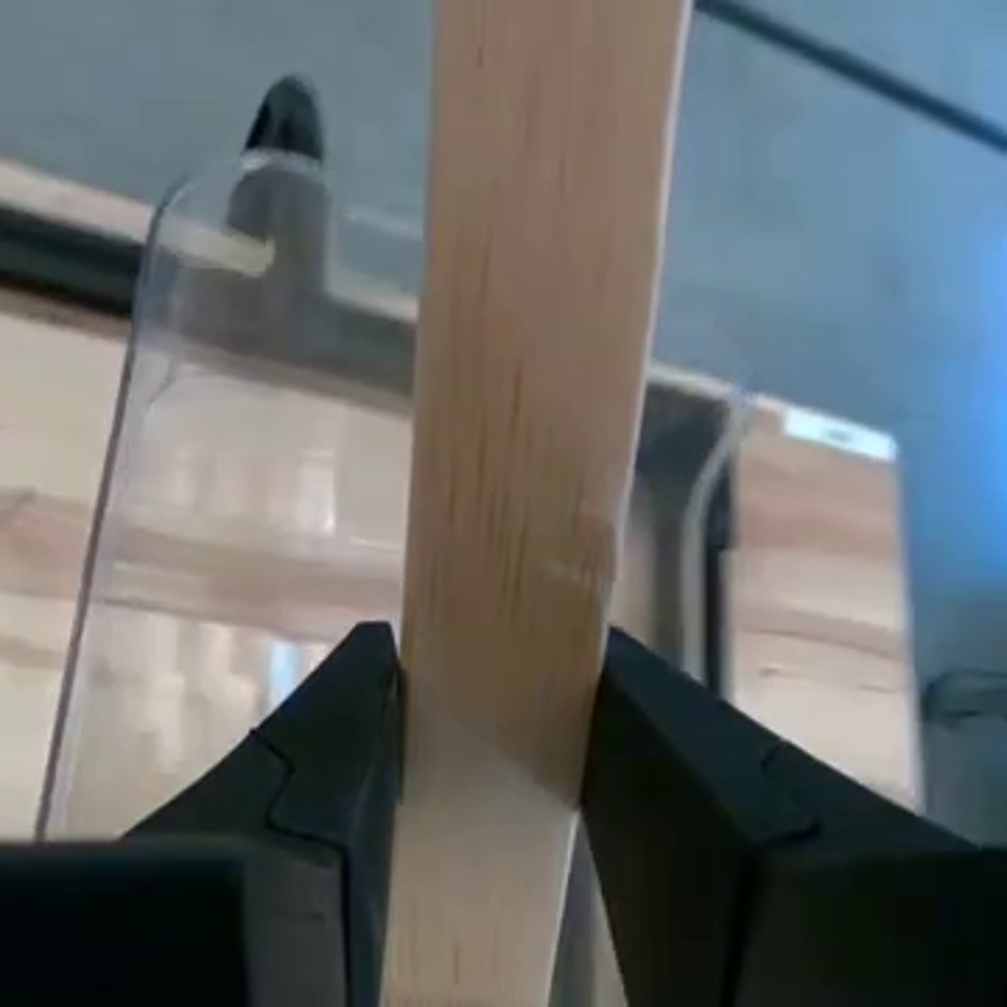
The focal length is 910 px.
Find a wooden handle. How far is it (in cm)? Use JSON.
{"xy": [558, 68], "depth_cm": 7.6}
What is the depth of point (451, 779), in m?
0.09
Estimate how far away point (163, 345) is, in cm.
30.5
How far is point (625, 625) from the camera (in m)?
0.34
